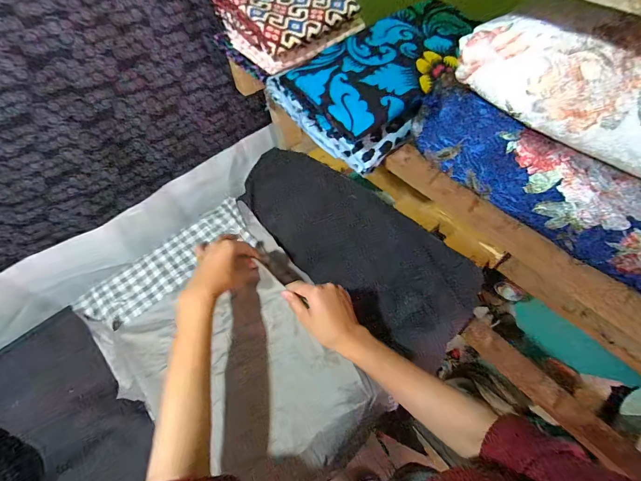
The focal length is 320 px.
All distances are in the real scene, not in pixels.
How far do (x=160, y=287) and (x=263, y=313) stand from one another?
0.681 feet

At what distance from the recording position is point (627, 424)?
2.041 feet

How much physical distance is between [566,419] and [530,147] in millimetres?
396

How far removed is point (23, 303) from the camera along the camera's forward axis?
72.0cm

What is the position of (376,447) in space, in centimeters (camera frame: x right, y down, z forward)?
(19.4, 71.9, 112.0)

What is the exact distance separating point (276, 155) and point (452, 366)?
613 millimetres

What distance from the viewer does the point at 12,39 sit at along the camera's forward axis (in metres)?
0.449

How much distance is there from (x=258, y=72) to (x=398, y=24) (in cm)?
21.8

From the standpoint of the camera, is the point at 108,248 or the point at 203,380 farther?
the point at 108,248

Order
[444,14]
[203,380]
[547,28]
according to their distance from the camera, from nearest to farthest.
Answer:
[547,28] < [203,380] < [444,14]

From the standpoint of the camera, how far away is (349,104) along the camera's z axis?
384mm

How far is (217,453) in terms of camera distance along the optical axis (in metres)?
0.430

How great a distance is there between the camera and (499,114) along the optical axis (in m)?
0.317

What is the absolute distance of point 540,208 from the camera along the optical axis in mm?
311

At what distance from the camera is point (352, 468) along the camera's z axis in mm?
1073

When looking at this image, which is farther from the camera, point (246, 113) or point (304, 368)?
point (246, 113)

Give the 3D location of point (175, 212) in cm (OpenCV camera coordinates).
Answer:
(-37.8, -7.2, 84.1)

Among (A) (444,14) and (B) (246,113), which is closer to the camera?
(A) (444,14)

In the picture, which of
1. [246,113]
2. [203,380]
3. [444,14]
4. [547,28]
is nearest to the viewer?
[547,28]

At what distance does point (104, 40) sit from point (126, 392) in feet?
1.833

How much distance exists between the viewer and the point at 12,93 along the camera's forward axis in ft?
1.577

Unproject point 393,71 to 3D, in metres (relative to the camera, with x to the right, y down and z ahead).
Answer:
(0.092, -0.212, 0.404)

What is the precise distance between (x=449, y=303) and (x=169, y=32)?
0.675 meters
